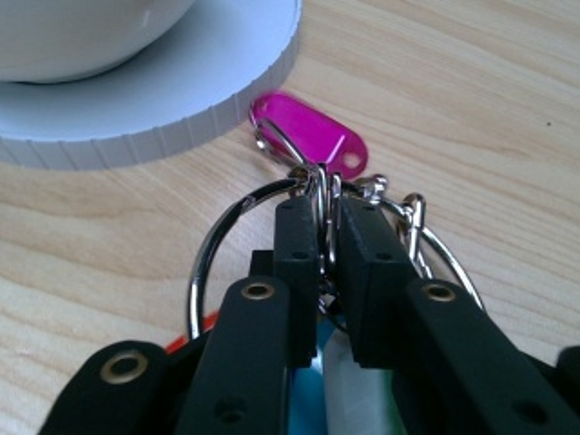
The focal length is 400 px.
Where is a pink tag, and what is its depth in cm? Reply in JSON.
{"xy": [328, 144], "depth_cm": 13.7}
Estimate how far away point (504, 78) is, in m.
0.18
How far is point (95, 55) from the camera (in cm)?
11.7
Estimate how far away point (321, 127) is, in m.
0.14
